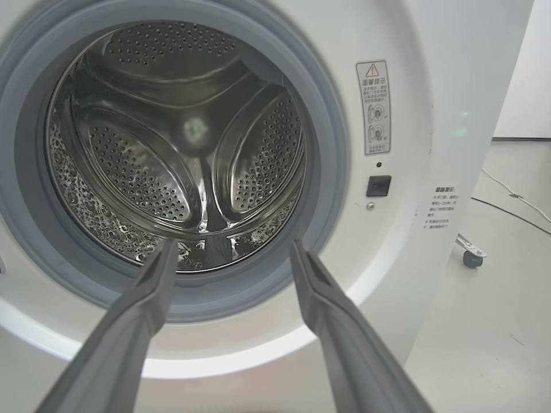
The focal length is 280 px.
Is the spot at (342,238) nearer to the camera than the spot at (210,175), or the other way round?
In the comparison between the spot at (210,175) and the spot at (342,238), the closer to the camera is the spot at (342,238).
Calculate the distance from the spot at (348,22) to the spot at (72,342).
Straight-line distance, the spot at (348,22) to the spot at (72,342): 420 mm.
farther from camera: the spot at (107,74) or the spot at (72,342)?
Comparing how far the spot at (107,74) and the spot at (72,342) are from the camera, the farther is the spot at (107,74).
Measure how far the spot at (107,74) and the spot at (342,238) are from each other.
The distance of the spot at (107,74) from the spot at (342,238) is about 514 mm.
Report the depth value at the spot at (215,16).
The photo places the spot at (215,16) at a depth of 221 mm.
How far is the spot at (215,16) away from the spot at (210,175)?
The Euclidean distance from the spot at (215,16) to the spot at (210,175) measures 427 mm.
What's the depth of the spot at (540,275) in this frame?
Looking through the camera, the spot at (540,275) is about 1066 mm away.
